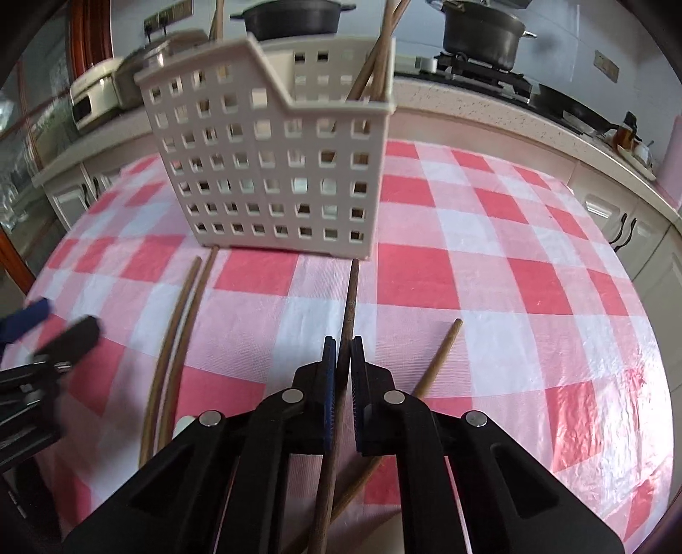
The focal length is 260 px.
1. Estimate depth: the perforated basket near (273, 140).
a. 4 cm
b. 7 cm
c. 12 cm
c
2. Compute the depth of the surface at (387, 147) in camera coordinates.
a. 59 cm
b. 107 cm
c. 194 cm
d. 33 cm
d
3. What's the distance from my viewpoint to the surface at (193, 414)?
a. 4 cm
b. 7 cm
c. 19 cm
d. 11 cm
d
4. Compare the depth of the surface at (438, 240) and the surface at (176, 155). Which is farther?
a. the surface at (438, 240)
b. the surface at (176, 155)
a
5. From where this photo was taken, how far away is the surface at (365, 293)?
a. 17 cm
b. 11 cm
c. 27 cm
a
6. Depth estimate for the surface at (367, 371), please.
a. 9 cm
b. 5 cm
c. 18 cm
a
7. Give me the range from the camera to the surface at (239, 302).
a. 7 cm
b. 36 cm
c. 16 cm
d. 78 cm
c
